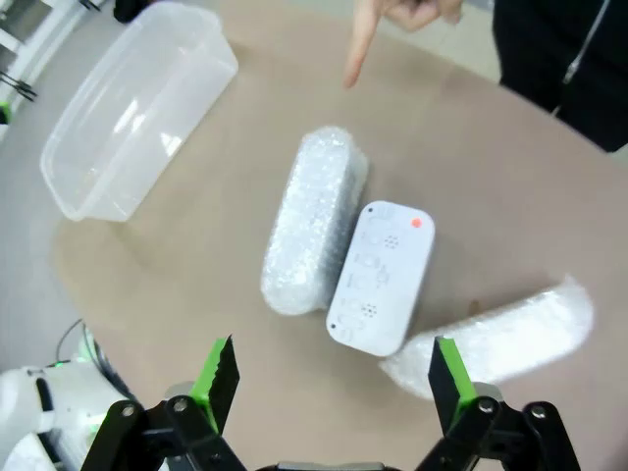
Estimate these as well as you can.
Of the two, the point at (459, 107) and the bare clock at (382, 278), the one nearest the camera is the bare clock at (382, 278).
